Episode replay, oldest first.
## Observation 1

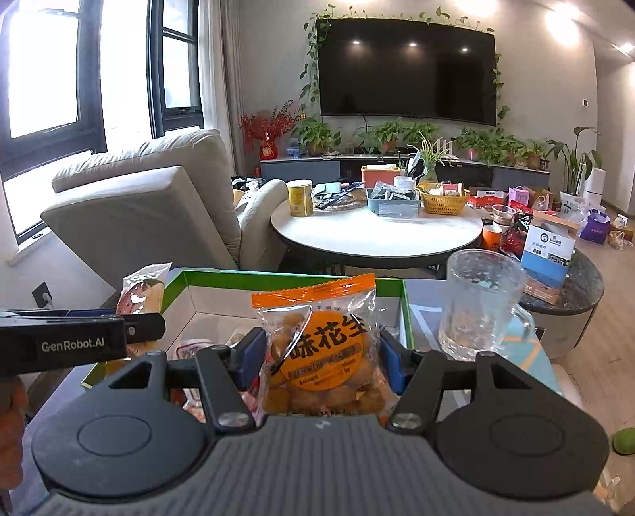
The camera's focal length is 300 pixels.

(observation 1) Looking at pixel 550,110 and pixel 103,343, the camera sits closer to pixel 103,343.
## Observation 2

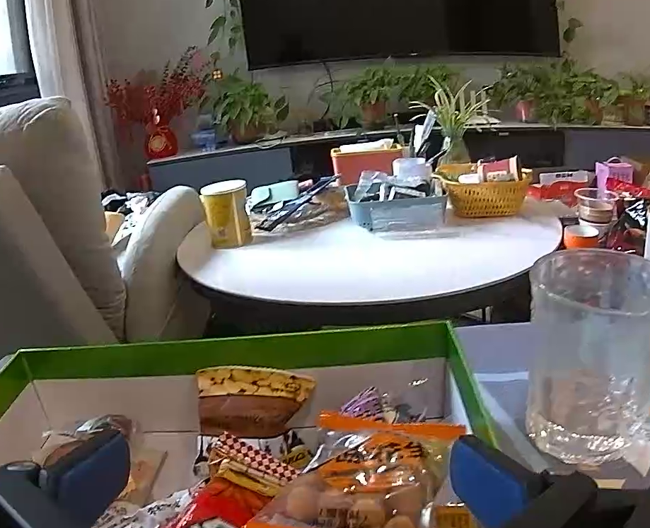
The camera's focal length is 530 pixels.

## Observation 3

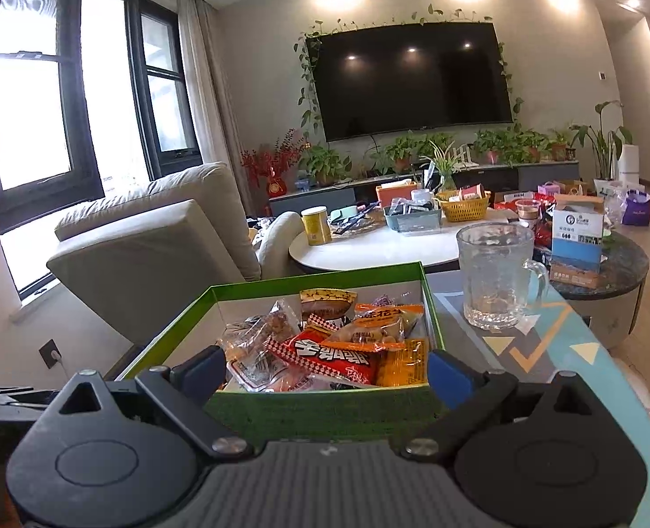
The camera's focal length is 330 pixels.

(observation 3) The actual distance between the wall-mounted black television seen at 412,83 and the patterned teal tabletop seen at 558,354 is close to 2517mm.
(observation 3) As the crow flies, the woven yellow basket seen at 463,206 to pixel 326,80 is 1864mm.
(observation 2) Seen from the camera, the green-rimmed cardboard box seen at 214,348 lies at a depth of 294mm.
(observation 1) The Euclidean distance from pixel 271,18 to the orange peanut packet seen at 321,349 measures 2813mm.
